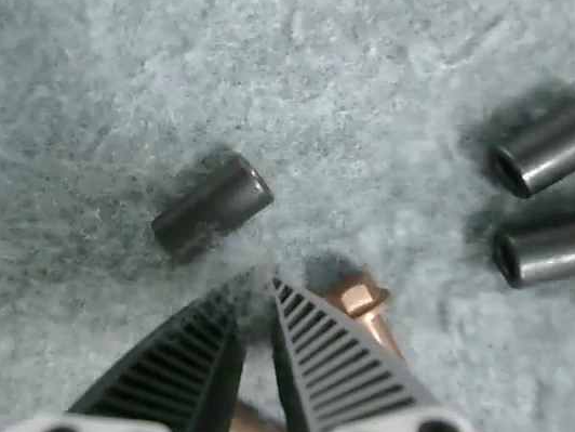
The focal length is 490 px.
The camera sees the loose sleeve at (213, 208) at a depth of 0.138 metres.
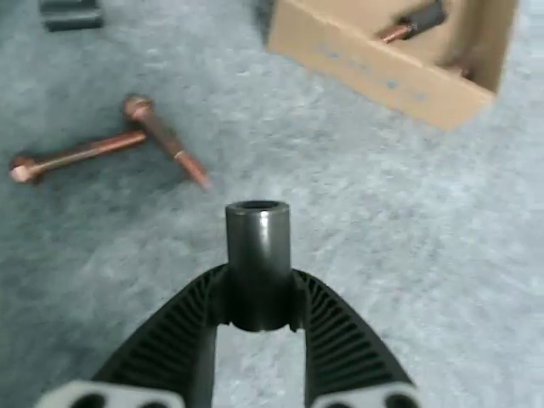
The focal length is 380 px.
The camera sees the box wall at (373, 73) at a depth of 0.261 metres.
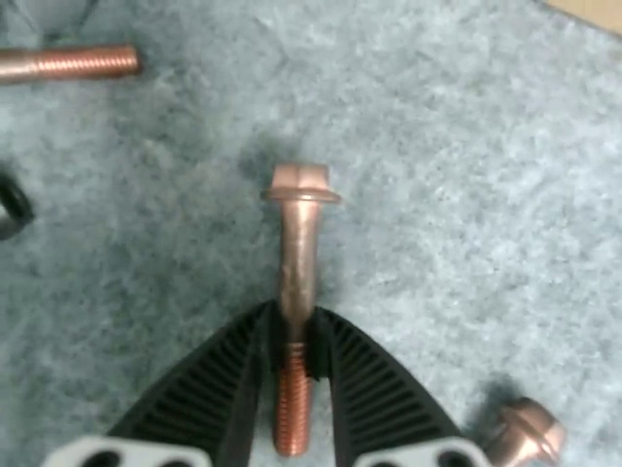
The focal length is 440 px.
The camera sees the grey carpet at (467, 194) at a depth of 0.145 metres.
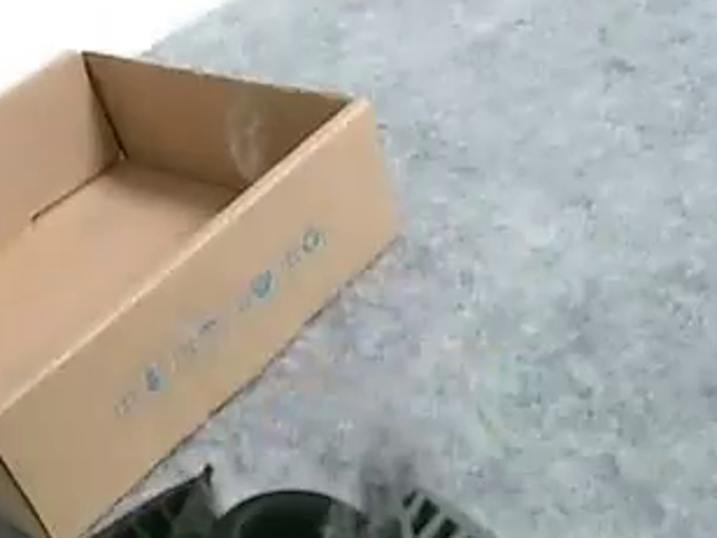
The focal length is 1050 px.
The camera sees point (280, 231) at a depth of 0.302 metres.
